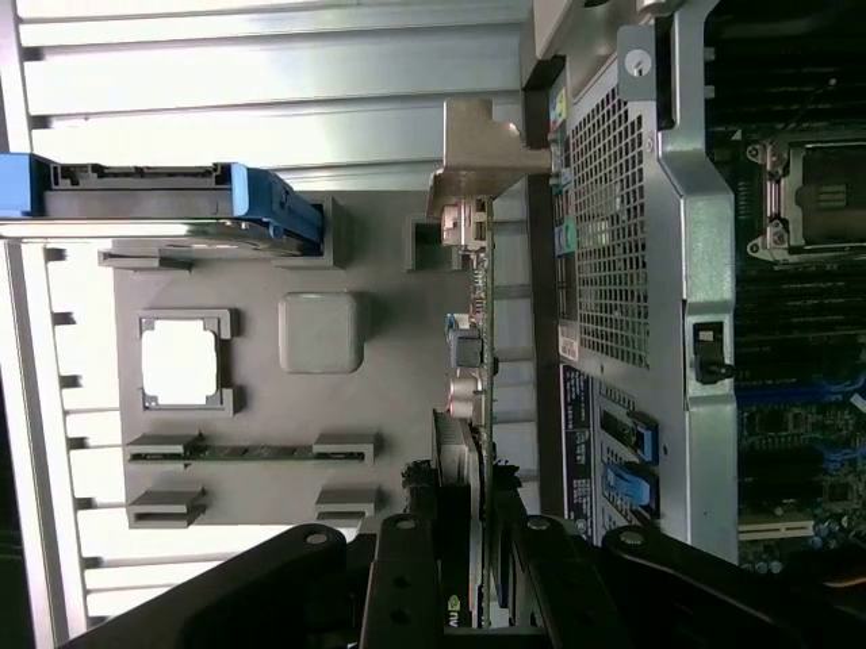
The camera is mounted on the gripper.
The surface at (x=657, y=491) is 5.3in above the tabletop.
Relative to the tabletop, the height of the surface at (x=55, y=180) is 6.0in.
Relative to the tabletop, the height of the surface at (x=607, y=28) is 2.1in.
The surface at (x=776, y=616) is 10.0in above the tabletop.
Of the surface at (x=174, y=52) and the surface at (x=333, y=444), the surface at (x=333, y=444) is higher.
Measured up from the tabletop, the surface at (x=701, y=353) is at 6.1in.
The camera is 12.8in above the tabletop.
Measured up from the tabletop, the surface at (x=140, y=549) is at 0.0in.
